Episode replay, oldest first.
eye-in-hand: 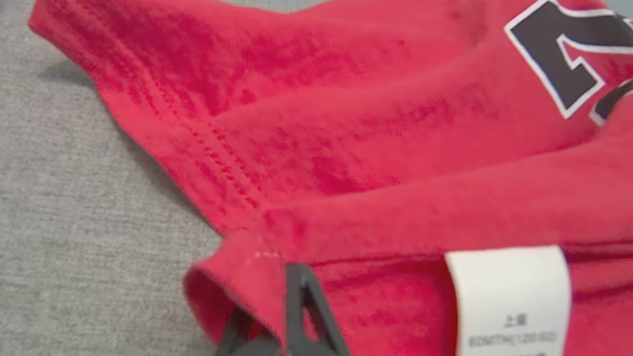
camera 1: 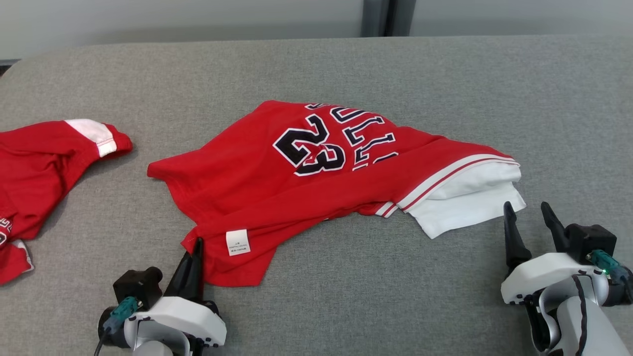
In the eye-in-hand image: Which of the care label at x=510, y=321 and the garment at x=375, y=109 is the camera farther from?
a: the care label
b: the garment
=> b
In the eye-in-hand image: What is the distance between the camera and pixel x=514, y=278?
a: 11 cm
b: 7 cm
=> a
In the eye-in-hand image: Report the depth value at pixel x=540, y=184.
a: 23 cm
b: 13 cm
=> b
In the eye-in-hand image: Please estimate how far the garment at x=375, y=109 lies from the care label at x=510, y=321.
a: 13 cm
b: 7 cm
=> b
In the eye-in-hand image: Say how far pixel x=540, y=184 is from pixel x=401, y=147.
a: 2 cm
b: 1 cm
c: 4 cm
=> c
